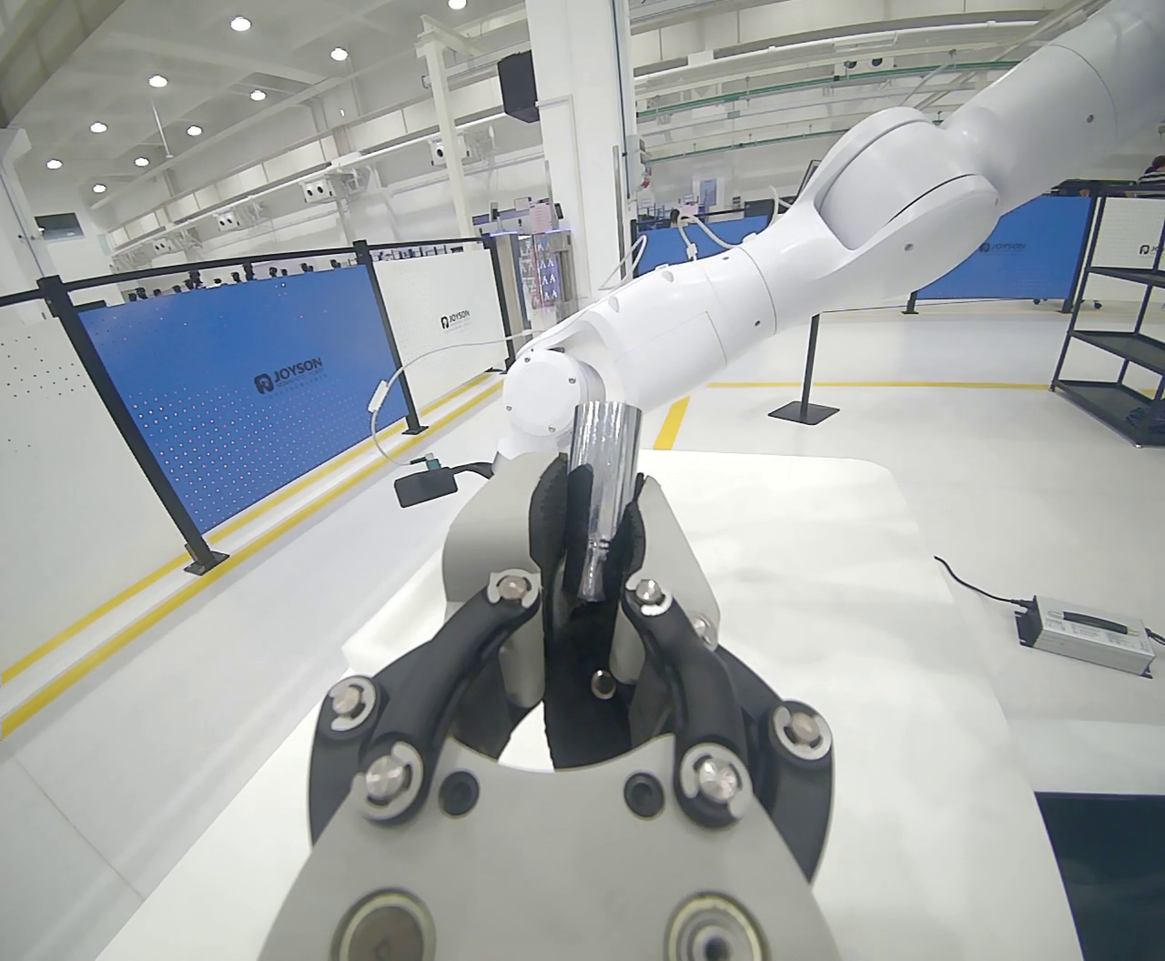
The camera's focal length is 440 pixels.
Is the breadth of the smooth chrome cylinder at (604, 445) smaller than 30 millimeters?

Yes.

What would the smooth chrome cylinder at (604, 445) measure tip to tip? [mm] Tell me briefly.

Best guess, 55 millimeters.

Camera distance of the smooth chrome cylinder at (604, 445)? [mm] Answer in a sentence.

It's about 121 millimeters away.

